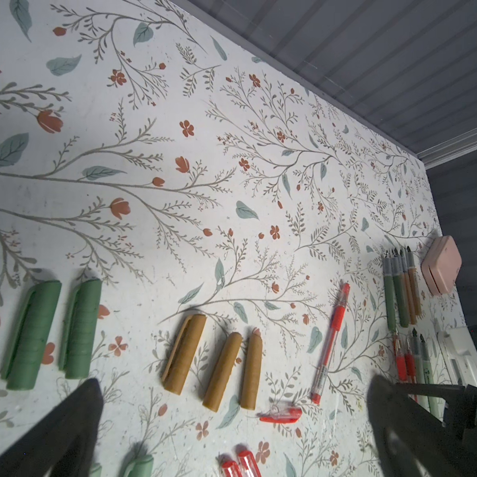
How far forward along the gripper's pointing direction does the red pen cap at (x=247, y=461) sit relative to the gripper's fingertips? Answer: About 57 millimeters.
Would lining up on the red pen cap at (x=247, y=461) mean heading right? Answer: Yep
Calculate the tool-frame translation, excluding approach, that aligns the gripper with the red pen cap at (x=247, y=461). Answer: 12 millimeters to the right, 165 millimeters down.
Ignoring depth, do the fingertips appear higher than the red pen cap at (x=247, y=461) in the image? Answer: Yep.
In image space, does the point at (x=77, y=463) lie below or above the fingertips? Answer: Below.
